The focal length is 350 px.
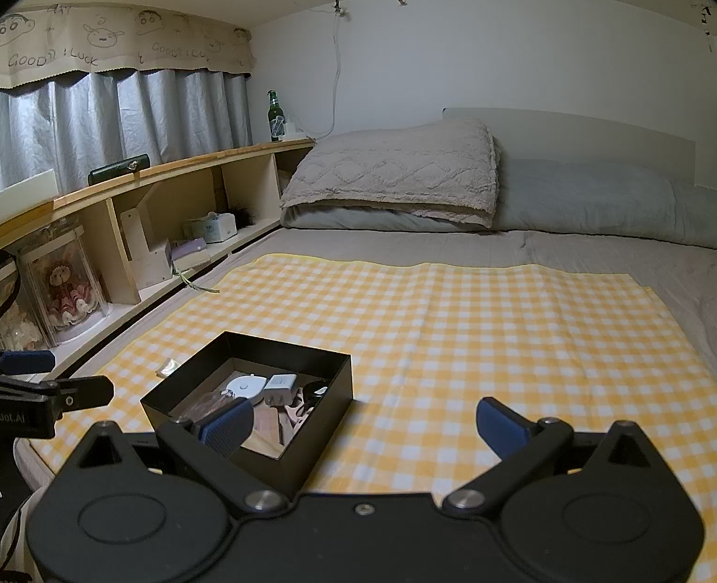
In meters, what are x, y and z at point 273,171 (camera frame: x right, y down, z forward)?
(-0.308, -0.436, 1.184)

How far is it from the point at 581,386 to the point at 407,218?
0.798 metres

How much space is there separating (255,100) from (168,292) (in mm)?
1107

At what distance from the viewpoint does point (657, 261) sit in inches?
27.38

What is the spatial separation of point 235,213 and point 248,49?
877 mm

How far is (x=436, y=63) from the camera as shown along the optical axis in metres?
1.144

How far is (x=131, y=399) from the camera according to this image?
41.5cm

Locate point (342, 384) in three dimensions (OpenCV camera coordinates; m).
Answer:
(-0.019, 0.106, 0.389)

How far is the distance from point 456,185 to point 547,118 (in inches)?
23.07

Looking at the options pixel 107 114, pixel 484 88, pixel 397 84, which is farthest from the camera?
pixel 397 84

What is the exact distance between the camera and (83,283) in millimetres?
593

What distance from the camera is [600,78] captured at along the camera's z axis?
3.051 ft

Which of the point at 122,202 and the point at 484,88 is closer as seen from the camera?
the point at 122,202

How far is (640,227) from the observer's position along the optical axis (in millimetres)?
846

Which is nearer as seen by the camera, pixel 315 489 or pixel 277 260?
pixel 315 489

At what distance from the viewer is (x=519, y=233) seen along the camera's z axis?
0.979m

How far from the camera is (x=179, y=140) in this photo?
43.40 inches
